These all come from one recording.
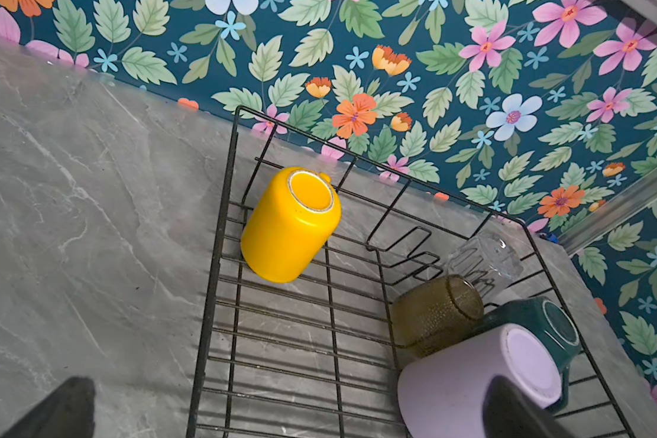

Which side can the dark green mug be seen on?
right
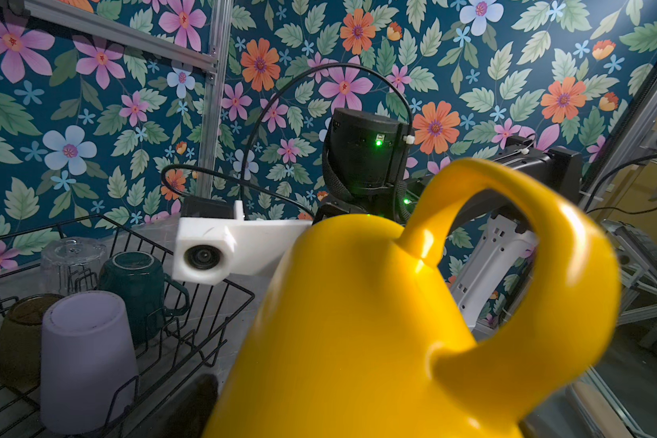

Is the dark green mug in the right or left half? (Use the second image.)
left
